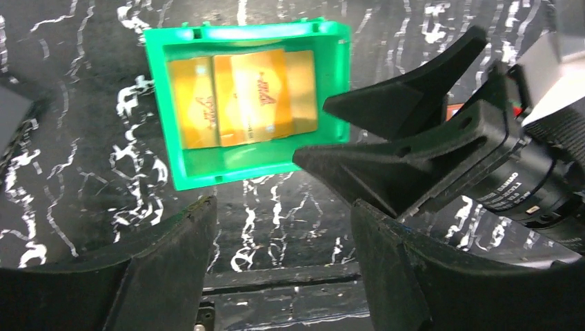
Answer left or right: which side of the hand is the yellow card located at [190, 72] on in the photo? left
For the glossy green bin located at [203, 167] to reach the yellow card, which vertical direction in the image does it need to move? up
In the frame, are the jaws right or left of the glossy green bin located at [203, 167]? right
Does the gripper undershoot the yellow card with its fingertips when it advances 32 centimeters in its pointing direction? no
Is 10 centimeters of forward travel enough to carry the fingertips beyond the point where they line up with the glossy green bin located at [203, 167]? yes
